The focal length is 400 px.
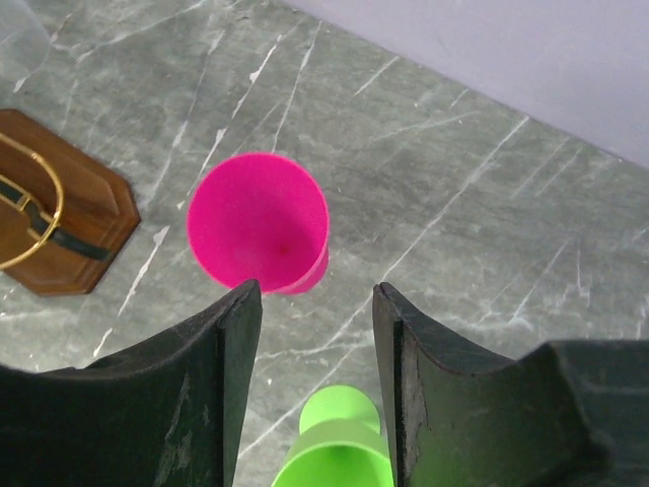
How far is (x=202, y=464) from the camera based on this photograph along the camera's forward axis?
79 millimetres

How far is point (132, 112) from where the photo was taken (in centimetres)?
41.7

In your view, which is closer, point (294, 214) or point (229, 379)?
point (229, 379)

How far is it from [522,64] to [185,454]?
1.306 feet

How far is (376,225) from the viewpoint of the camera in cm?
39.5

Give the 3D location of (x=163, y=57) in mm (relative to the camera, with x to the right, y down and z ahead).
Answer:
(-182, -197, 426)

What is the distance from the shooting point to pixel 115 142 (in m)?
0.413

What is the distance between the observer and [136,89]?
421 mm

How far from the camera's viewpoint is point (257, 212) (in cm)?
29.1

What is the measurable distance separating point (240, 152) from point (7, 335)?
0.289m

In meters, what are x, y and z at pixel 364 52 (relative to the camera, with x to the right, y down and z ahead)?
(0.035, -0.201, 0.423)

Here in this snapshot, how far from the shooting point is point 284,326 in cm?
38.2

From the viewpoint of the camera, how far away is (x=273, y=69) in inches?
16.61

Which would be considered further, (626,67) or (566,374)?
(626,67)

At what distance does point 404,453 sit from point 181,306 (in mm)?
335

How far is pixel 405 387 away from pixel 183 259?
1.123 feet

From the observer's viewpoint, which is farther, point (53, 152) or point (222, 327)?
point (53, 152)
